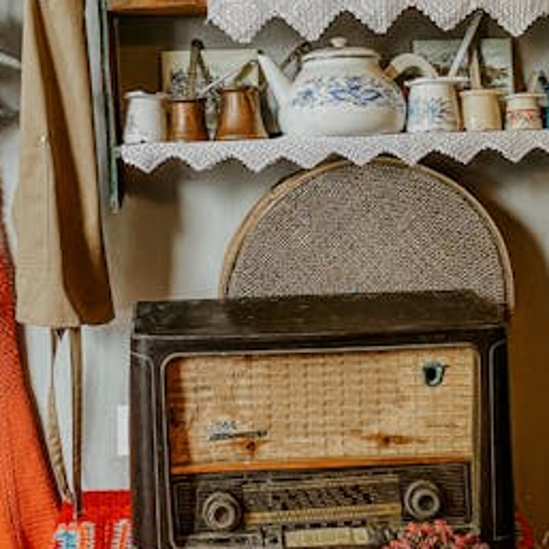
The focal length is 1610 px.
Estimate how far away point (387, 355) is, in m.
2.354
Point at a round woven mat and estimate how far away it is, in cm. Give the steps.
Location: (368, 238)
Edge pixels: (231, 240), (500, 238)
Span in pixels = √((500 − 231)² + (240 − 238)²) = 269 px
Actual span ≈ 45.3 cm
Distance = focal length × actual span ÷ span in pixels = 1610 × 45.3 ÷ 269 = 271.1 cm
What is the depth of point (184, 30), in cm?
276.4
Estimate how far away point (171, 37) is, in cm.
276.7
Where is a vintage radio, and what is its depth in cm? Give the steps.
Location: (315, 428)
Edge pixels: (131, 458), (507, 402)
Span in pixels = √((507 − 131)² + (458 − 402)²) = 380 px
Actual span ≈ 55.5 cm
Distance = focal length × actual span ÷ span in pixels = 1610 × 55.5 ÷ 380 = 235.1 cm
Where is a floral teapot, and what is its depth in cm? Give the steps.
Location: (336, 95)
Edge pixels: (268, 86), (402, 101)
Span in pixels = √((402 − 268)² + (101 − 86)²) = 135 px
Actual span ≈ 21.5 cm
Distance = focal length × actual span ÷ span in pixels = 1610 × 21.5 ÷ 135 = 256.4 cm
